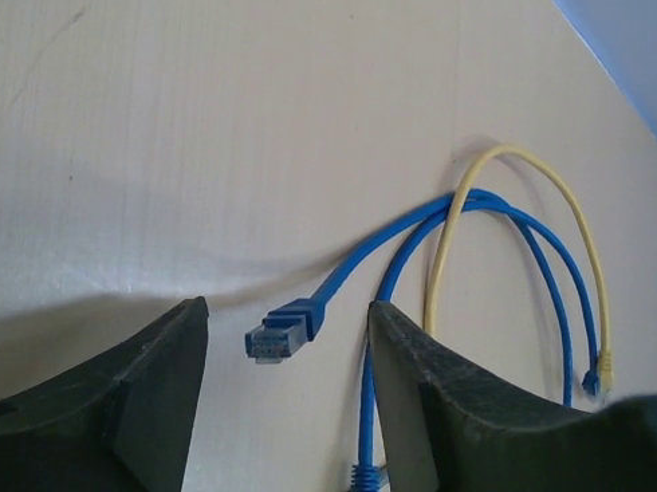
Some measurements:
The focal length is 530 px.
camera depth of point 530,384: 37.5 centimetres
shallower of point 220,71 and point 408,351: point 408,351
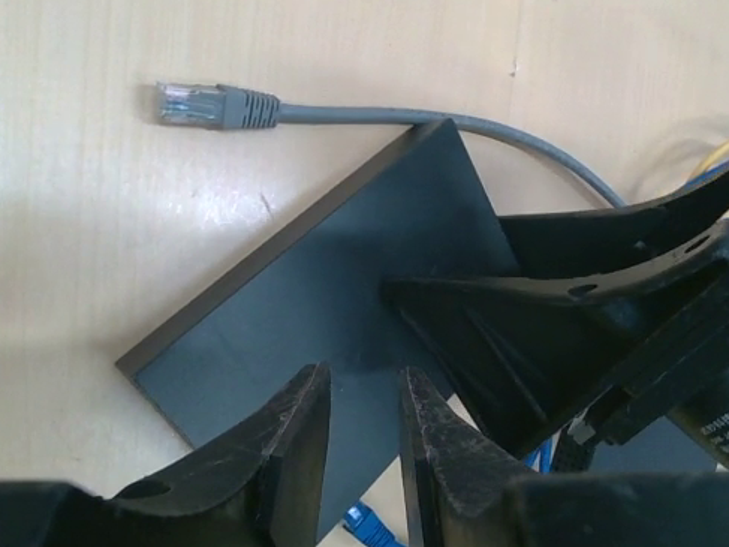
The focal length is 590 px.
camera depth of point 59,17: 18.3 centimetres
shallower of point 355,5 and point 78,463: point 78,463
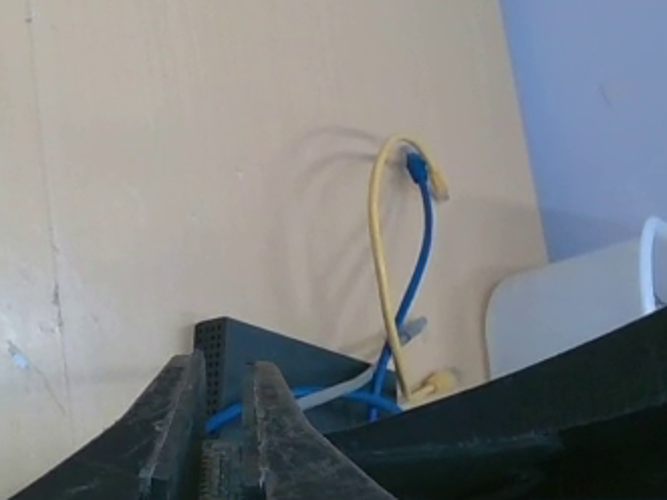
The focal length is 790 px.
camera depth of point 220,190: 46.4 centimetres
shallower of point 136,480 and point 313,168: point 136,480
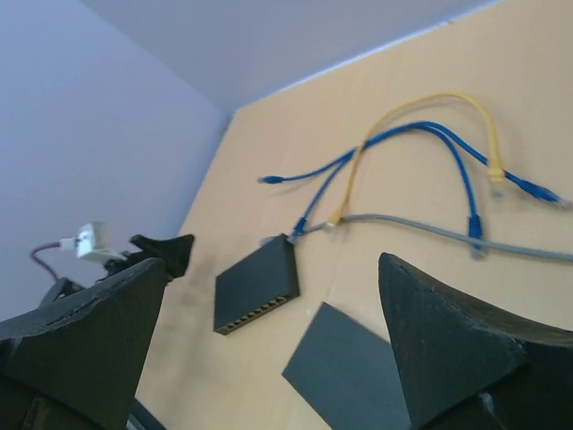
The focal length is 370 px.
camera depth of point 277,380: 46.3 centimetres
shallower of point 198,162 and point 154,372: point 154,372
